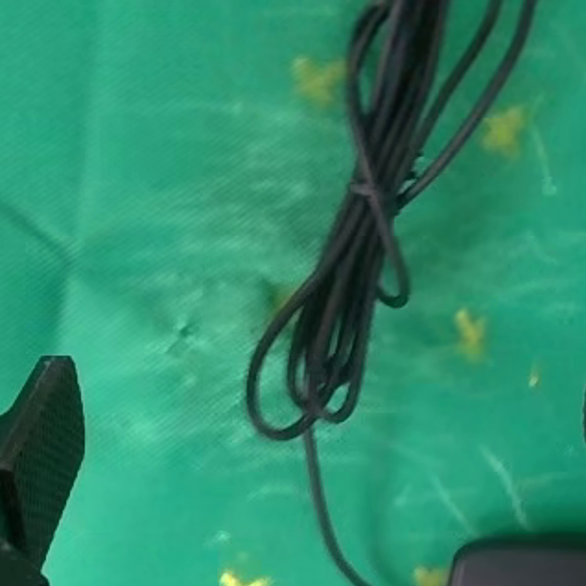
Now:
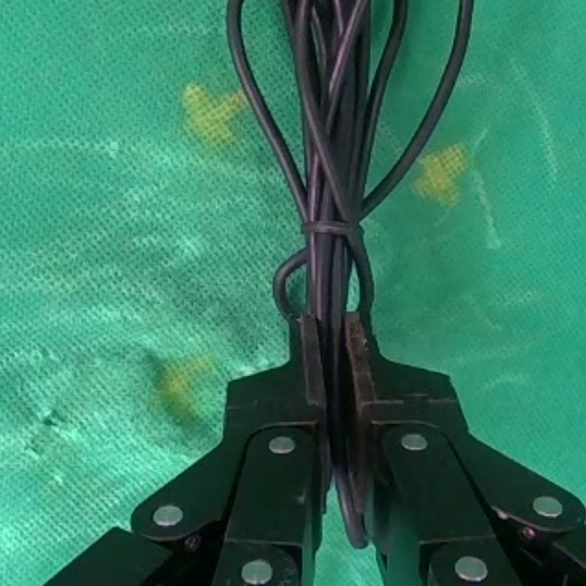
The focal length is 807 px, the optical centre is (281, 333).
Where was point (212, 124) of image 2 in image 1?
[316, 89]
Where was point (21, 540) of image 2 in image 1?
[158, 433]
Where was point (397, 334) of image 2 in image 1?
[467, 266]
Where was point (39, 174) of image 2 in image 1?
[179, 129]
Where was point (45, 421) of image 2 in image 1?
[181, 331]
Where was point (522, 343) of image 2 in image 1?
[574, 277]
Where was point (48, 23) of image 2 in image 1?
[188, 7]
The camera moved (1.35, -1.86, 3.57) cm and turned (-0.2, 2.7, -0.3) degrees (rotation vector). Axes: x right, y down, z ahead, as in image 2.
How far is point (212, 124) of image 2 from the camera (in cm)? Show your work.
Match in image 1: (316, 89)
Lens distortion: small
Corrected for the turn = (316, 89) rotated by (0.2, -2.7, 0.3) degrees = (279, 86)
Disparity in x = 279 - 212 = 67 px
Pixels from centre = 279 - 281 = -2 px
Depth = (focal length · move right - pixels from centre · move ahead) / disparity = (807 · 1.35 - (-2) · 3.57) / 67 = (1089.45 - (-7.14)) / 67 = 1096.59 / 67 = 16.4 cm
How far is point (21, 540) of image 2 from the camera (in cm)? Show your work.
Match in image 1: (158, 433)
Lens distortion: small
Corrected for the turn = (158, 433) rotated by (0.2, -2.7, 0.3) degrees = (118, 430)
Disparity in y = 430 - 540 = -110 px
Pixels from centre = 430 - 333 = 97 px
Depth = (focal length · move down - pixels from centre · move ahead) / disparity = (807 · (-1.86) - 97 · 3.57) / (-110) = (-1501.02 - 346.29) / (-110) = -1847.31 / (-110) = 16.8 cm
